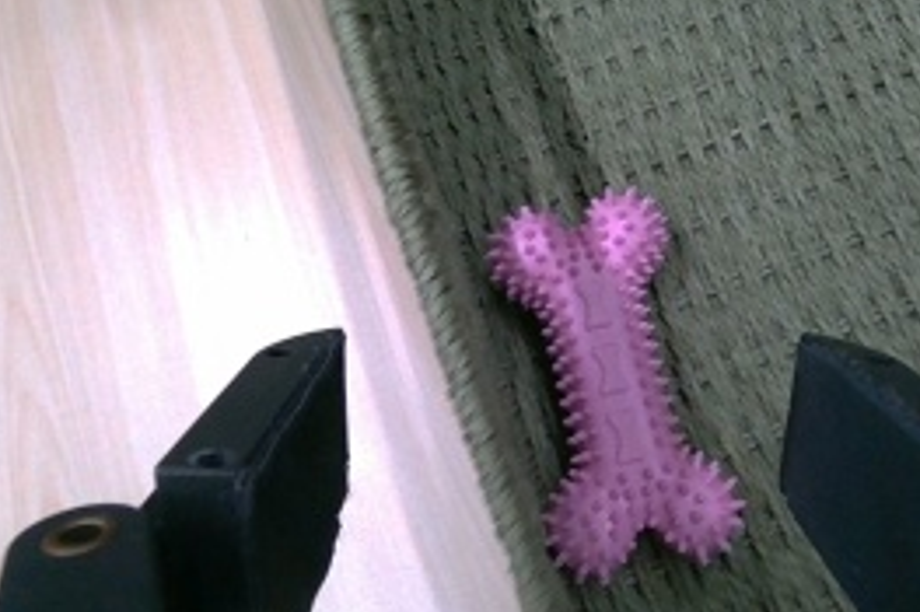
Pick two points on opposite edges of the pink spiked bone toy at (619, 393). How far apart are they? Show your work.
Physical span ≈ 9.2 cm
Edges: (584, 228), (647, 525)
Apparent span = √((647 − 584)² + (525 − 228)²) = 304 px
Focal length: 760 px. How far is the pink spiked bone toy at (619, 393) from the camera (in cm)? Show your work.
Distance from the camera = focal length × physical span ÷ apparent span = 760 × 9.2 ÷ 304 = 23.0 cm
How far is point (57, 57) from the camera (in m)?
0.331
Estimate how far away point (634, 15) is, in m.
0.287
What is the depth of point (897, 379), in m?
0.085
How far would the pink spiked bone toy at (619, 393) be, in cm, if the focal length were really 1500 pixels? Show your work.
Distance from the camera = focal length × physical span ÷ apparent span = 1500 × 9.2 ÷ 304 = 45.4 cm
